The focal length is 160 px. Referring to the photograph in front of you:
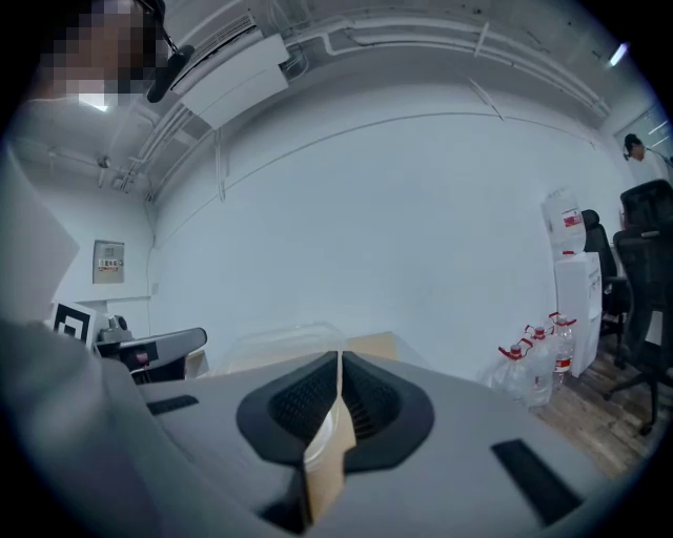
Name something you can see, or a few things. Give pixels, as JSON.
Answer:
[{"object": "clear container", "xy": [274, 344]}]

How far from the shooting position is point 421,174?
84.5 centimetres

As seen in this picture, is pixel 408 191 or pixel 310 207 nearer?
pixel 408 191

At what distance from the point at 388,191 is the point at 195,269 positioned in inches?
72.17

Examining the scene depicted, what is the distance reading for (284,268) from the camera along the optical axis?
1.03 meters

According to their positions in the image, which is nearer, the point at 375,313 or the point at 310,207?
the point at 375,313

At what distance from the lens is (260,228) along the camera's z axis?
1084 millimetres

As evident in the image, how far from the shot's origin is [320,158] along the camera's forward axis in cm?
99.5

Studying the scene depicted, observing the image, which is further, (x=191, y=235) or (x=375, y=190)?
(x=191, y=235)

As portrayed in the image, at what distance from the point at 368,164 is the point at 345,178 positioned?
182 mm

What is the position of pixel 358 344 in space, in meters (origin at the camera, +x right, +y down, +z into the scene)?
(0.106, 0.379, 0.796)

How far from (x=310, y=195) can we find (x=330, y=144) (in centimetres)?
44.5

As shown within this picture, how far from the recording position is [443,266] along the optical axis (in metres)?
0.82

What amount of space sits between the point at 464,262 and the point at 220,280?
1.79 m

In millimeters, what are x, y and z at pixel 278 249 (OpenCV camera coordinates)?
(-411, -159, 1044)

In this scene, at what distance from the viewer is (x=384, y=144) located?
0.90m

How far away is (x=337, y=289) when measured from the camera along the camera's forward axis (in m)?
0.95

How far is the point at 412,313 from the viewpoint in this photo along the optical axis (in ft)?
2.79
